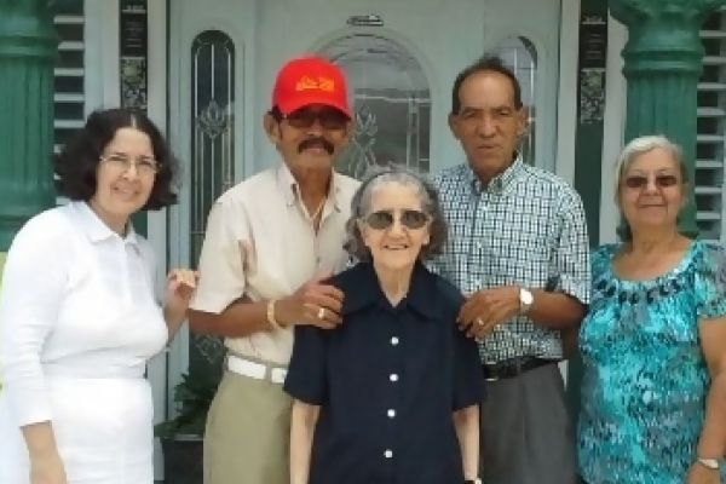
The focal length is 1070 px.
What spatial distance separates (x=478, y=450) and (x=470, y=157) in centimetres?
79

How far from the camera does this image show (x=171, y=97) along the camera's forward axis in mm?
4957

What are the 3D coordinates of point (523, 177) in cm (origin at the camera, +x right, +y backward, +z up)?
(44, -291, 18)

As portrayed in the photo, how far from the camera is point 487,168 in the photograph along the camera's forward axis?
2.90 metres

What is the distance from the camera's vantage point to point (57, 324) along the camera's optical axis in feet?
8.05

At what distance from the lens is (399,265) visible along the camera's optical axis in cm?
253

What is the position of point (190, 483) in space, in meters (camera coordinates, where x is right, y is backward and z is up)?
(-0.81, -5.04, -1.14)

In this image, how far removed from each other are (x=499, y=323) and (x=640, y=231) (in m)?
0.46

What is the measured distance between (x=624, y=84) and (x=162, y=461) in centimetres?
279

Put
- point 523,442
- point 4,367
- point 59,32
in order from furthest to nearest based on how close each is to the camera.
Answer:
point 59,32 → point 523,442 → point 4,367

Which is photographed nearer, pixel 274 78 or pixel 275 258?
pixel 275 258

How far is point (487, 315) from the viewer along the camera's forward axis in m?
2.59

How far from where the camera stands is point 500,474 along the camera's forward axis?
9.55ft

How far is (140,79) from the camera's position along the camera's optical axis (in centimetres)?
491

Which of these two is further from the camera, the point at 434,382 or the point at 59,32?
the point at 59,32

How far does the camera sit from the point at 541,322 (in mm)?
2850

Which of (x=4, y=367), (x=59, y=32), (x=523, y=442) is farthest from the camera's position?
(x=59, y=32)

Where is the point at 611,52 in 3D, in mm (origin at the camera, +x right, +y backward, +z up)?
(1145, -4918, 872)

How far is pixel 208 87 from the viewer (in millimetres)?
4992

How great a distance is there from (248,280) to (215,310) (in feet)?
0.39

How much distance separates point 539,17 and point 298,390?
2.98 meters

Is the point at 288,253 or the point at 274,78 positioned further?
the point at 274,78

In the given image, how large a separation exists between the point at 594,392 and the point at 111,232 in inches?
50.9
